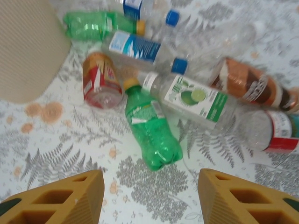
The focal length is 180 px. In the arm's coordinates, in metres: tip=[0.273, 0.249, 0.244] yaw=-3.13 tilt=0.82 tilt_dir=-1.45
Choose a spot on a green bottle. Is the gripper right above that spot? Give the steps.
Green bottle: pixel (151, 130)
Spot straight below the gripper: (166, 178)
Gap right in the picture ≈ -0.018 m
Gap up in the picture ≈ 0.068 m
Picture right, in the arm's axes = (cos(yaw), sin(yaw)) = (cos(-3.13), sin(-3.13)) = (-1.000, -0.012)
Picture up, in the arm's axes = (-sin(yaw), cos(yaw)) = (0.012, -1.000)
Move = gap right · picture right + gap up · picture up = -0.018 · (-1.000, -0.012) + 0.068 · (0.012, -1.000) = (0.019, -0.068) m
Goal = tip + move = (0.273, 0.249) + (0.019, -0.068) = (0.292, 0.181) m
Length of the move = √(0.019² + (-0.068)²) = 0.071 m
Lined up (within 0.02 m)? 0.071 ≥ 0.02, so no
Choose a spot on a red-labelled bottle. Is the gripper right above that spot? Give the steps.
Red-labelled bottle: pixel (100, 79)
Spot straight below the gripper: (166, 178)
Gap right in the picture ≈ -0.099 m
Gap up in the picture ≈ 0.151 m
Picture right, in the arm's axes = (cos(yaw), sin(yaw)) = (cos(-3.13), sin(-3.13)) = (-1.000, -0.012)
Picture up, in the arm's axes = (-sin(yaw), cos(yaw)) = (0.012, -1.000)
Move = gap right · picture right + gap up · picture up = -0.099 · (-1.000, -0.012) + 0.151 · (0.012, -1.000) = (0.101, -0.150) m
Goal = tip + move = (0.273, 0.249) + (0.101, -0.150) = (0.374, 0.099) m
Length of the move = √(0.101² + (-0.150)²) = 0.181 m
Lined up (within 0.02 m)? 0.181 ≥ 0.02, so no
